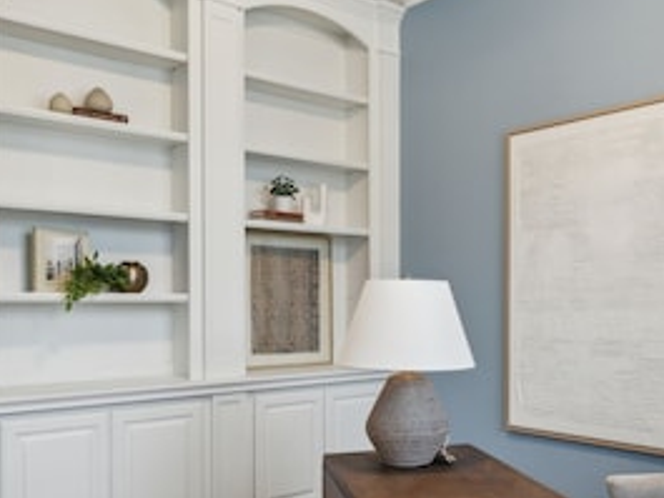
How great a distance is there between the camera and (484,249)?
376 cm

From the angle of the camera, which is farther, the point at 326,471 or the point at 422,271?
the point at 422,271

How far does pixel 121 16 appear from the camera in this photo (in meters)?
3.71

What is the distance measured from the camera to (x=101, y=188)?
142 inches

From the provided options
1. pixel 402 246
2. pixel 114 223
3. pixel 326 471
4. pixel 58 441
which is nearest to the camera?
pixel 326 471

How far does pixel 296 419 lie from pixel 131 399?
0.82 metres

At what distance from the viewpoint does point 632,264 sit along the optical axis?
2995 mm

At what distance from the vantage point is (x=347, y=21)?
4169mm

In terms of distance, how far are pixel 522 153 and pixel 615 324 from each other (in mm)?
955

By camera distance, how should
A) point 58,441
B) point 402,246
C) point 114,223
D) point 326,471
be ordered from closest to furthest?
point 326,471
point 58,441
point 114,223
point 402,246

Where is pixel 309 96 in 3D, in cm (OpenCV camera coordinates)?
(-9, -81, 422)

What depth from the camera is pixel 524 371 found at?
347 centimetres

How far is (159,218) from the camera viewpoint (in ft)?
11.5

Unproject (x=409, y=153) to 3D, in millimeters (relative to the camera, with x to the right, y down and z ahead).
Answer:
(453, -520, 4263)

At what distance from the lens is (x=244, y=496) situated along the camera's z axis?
348 centimetres

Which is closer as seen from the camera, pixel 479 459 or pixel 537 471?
pixel 479 459

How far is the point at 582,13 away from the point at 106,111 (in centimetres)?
211

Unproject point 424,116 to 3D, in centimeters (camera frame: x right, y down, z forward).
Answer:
(52, -71, 417)

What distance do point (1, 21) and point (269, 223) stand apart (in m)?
1.35

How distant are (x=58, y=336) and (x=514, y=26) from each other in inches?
99.4

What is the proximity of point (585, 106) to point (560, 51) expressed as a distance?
1.00 ft

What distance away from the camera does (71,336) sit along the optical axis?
3499 millimetres

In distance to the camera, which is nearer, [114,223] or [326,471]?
[326,471]
